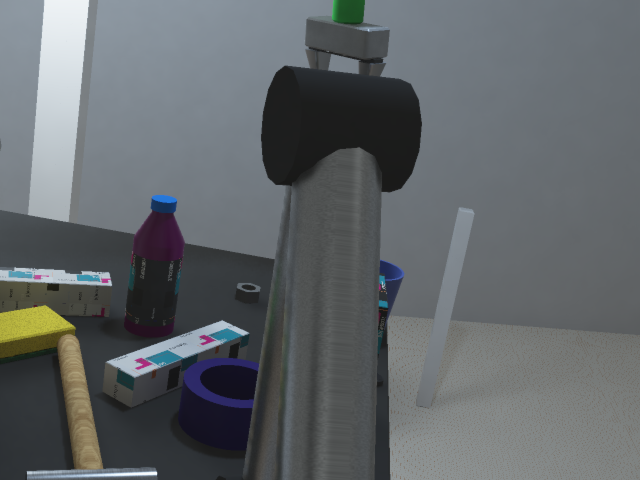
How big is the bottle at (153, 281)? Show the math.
Real size ≈ 17.3 cm
Edge pixels: (147, 336), (164, 195)
Size in pixels = √((164 - 147)² + (336 - 195)²) = 142 px
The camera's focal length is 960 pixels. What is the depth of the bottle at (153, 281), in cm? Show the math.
Depth = focal length · real size / size in pixels = 960 · 17.3 / 142 = 117.0 cm
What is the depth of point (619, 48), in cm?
370.4
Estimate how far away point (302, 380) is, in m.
0.529
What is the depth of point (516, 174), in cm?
379.9
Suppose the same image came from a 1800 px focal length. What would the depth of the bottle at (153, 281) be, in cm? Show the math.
Depth = focal length · real size / size in pixels = 1800 · 17.3 / 142 = 219.3 cm
